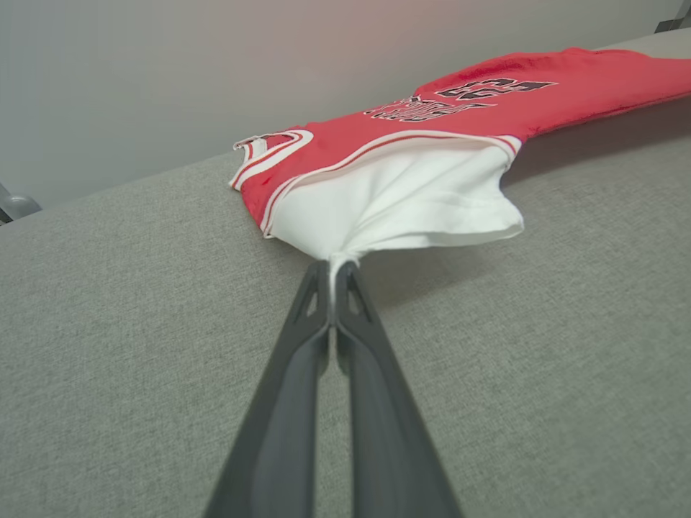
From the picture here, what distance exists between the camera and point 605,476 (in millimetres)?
141

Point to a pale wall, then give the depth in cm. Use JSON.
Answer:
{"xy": [111, 86], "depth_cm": 43.1}

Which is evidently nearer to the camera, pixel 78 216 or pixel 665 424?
pixel 665 424

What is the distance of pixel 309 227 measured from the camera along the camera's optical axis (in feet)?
0.516

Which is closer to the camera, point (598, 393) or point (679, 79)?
point (598, 393)

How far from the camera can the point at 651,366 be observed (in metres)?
0.165

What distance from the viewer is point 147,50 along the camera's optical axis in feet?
1.361

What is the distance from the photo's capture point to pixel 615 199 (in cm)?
23.0

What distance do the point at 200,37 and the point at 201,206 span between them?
0.308 meters

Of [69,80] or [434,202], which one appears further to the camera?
[69,80]

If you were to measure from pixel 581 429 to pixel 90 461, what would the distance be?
0.704 ft

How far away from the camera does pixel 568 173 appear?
0.249 meters

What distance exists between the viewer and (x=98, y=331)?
192 millimetres

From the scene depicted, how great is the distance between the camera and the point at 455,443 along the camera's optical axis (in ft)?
0.491

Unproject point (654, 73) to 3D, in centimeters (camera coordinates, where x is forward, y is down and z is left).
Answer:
(25.7, -13.6, -22.6)

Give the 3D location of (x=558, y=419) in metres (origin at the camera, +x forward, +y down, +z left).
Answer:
(0.154, 0.067, -0.089)

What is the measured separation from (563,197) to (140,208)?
0.307m

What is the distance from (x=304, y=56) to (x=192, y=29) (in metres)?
0.153
